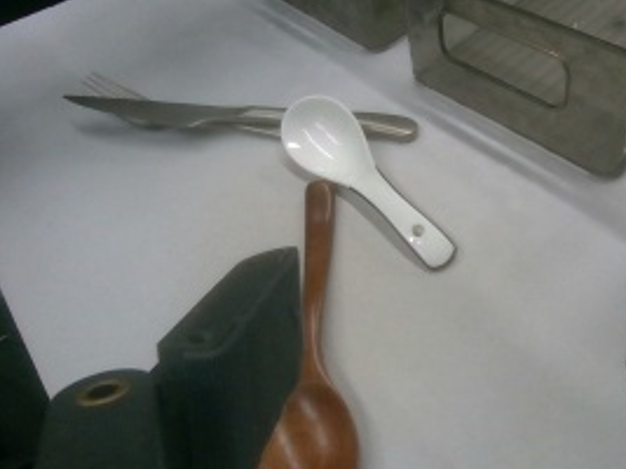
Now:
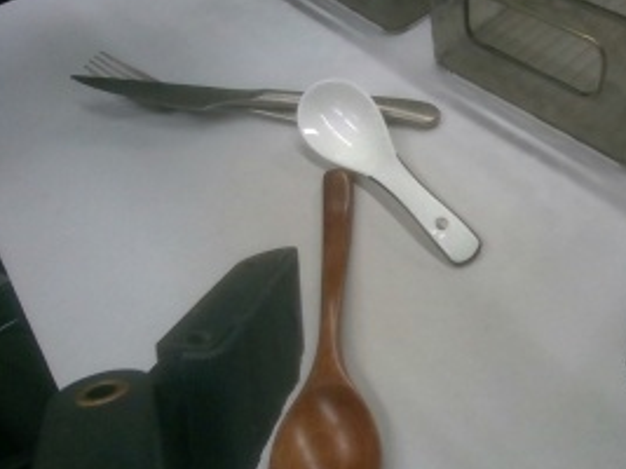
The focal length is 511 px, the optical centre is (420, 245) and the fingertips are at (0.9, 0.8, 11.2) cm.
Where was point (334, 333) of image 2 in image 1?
[314, 335]
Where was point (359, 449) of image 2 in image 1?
[338, 445]
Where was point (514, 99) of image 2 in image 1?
[489, 113]
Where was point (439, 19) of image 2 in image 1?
[416, 39]
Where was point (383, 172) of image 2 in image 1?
[363, 183]
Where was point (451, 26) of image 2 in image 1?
[428, 45]
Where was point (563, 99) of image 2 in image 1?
[535, 112]
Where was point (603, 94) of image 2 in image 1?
[570, 107]
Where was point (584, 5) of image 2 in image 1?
[548, 24]
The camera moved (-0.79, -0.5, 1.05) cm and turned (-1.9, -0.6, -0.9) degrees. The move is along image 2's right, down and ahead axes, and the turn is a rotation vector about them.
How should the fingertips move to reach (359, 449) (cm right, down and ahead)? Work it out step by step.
In image 1: (338, 445)
Lens distortion: small
Corrected for the turn = (338, 445) rotated by (1.9, 0.6, 0.9) degrees = (341, 424)
Shift in y = 424 - 449 = -25 px
Pixels from centre = 424 - 245 = 179 px
Depth = (focal length * move down - pixels from centre * move ahead) / shift = (511 * (-0.5) - 179 * 1.05) / (-25) = (-255.5 - 187.95) / (-25) = -443.45 / (-25) = 17.7 cm
Right of the camera = (x - centre x) * depth / focal length = (359 - 420) * 17.7 / 511 = -2.1 cm
Down from the camera = (y - centre y) * depth / focal length = (449 - 245) * 17.7 / 511 = 7.1 cm
From the fingertips = (right, down, depth) - fingertips = (-2.1, 7.1, 17.7) - (0.9, 0.8, 11.2) = (-3.0, 6.3, 6.5) cm
Between the fingers? no
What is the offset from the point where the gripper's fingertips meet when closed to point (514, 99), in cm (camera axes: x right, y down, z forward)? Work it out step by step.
In image 1: (489, 113)
Lens distortion: small
Corrected for the turn = (489, 113) rotated by (1.9, 0.6, 0.9) degrees = (497, 96)
Shift in x = 497 - 514 = -17 px
Pixels from centre = 497 - 420 = 77 px
Depth = (focal length * move right - pixels from centre * move ahead) / shift = (511 * (-0.79) - 77 * 1.05) / (-17) = (-403.69 - 80.85) / (-17) = -484.54 / (-17) = 28.5 cm
Right of the camera = (x - centre x) * depth / focal length = (514 - 420) * 28.5 / 511 = 5.2 cm
Down from the camera = (y - centre y) * depth / focal length = (99 - 245) * 28.5 / 511 = -8.1 cm
From the fingertips = (right, down, depth) - fingertips = (5.2, -8.1, 28.5) - (0.9, 0.8, 11.2) = (4.3, -8.9, 17.3) cm
Between the fingers? no
